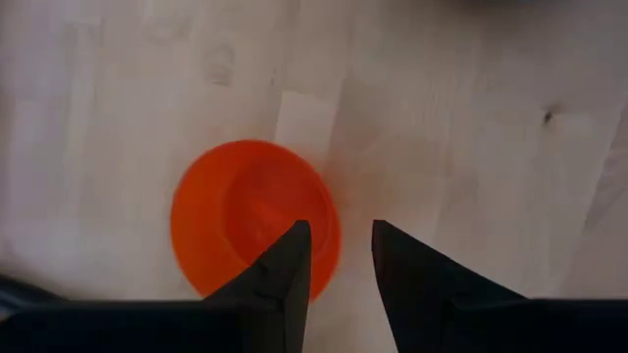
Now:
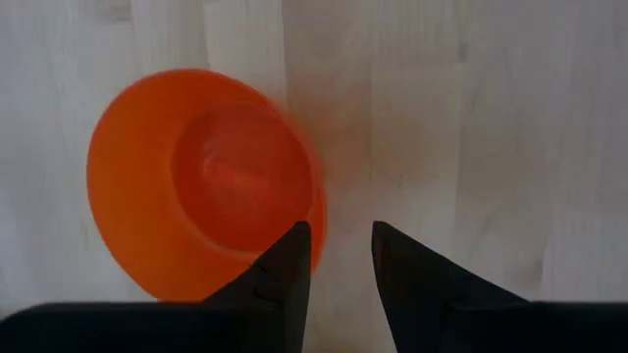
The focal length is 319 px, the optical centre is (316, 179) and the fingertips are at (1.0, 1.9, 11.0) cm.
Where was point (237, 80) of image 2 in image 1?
[289, 150]
